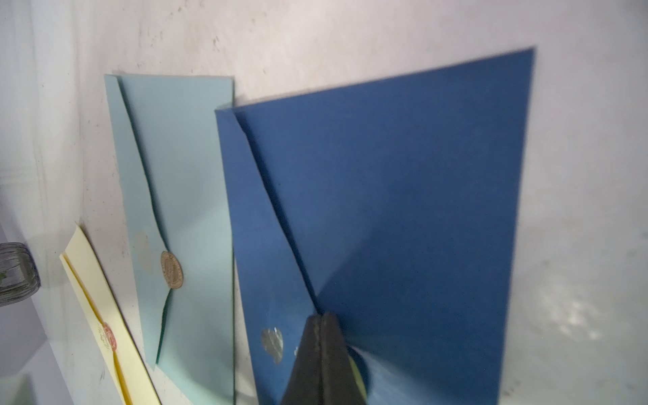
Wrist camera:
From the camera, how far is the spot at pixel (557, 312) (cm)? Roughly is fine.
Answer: 6cm
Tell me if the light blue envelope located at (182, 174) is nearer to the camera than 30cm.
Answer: yes
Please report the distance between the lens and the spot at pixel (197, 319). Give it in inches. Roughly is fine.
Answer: 6in
